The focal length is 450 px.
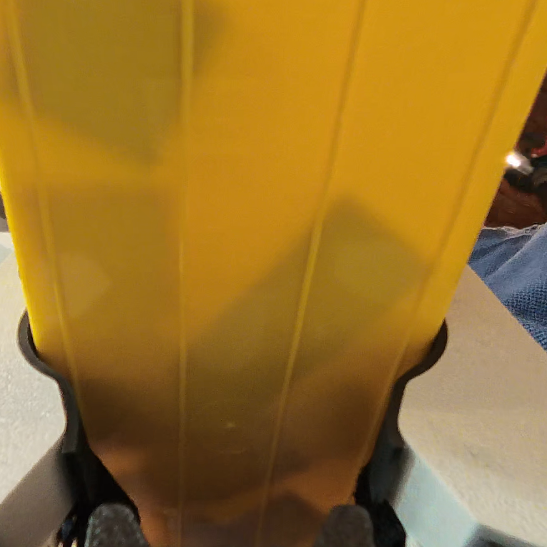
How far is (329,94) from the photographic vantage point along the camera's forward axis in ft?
0.205

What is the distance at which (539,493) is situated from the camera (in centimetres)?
6.5

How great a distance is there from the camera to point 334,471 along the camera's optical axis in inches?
4.26

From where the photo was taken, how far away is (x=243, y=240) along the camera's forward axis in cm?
7.2

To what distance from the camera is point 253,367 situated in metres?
0.087

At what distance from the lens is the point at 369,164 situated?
0.068 meters

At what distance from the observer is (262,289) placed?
7.7 centimetres

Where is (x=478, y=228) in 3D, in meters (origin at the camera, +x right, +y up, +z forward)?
(0.033, 0.007, 0.077)

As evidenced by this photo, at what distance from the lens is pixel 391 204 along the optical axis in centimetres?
7.2

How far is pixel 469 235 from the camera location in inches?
3.06
